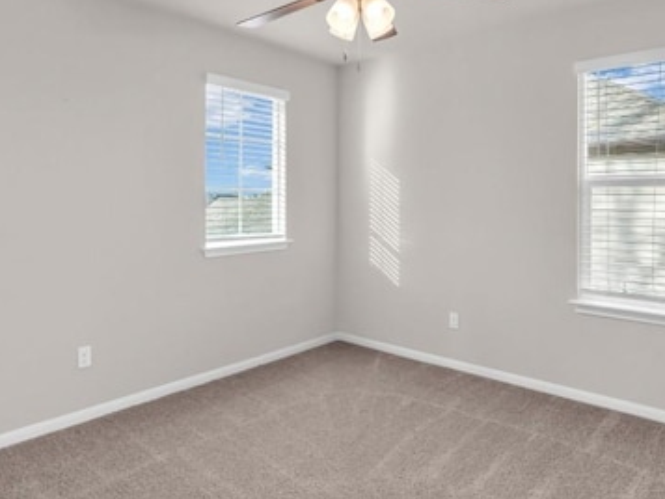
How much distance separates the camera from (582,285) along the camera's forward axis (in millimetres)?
3540

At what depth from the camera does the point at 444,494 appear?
100 inches

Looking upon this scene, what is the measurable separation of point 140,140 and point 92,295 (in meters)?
0.94

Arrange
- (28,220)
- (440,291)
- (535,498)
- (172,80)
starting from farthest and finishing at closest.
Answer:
(440,291)
(172,80)
(28,220)
(535,498)

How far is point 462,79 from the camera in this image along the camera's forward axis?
154 inches

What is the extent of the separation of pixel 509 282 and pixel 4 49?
10.7 ft

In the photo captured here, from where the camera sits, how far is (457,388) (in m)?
3.81

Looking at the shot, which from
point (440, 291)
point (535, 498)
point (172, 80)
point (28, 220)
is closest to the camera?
point (535, 498)

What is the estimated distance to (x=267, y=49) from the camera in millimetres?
4109

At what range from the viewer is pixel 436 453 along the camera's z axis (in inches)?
115

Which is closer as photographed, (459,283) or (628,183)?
(628,183)

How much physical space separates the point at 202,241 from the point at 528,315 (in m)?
2.20

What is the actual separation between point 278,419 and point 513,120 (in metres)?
2.38

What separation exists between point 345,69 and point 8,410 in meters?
3.35

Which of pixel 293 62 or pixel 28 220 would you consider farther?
pixel 293 62

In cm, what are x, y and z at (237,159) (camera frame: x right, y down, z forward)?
(-68, -66, 405)

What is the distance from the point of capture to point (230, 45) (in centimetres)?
385

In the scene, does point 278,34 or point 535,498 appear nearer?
point 535,498

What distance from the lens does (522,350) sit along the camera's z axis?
3820 mm

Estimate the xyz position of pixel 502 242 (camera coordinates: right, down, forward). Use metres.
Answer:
(1.15, -0.05, 3.85)

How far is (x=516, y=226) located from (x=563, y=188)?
0.40 meters

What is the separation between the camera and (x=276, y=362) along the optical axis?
14.4 feet

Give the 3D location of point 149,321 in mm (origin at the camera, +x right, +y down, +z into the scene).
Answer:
(-1121, 430, 3576)
